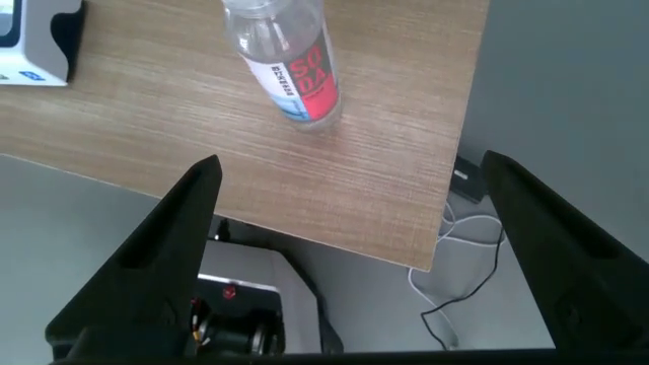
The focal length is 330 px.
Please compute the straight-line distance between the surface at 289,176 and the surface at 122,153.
Roughly 176mm.
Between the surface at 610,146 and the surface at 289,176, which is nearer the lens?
Should be the surface at 289,176.
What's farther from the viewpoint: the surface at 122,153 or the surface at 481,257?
The more distant is the surface at 481,257.
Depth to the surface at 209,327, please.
Looks like 920mm.
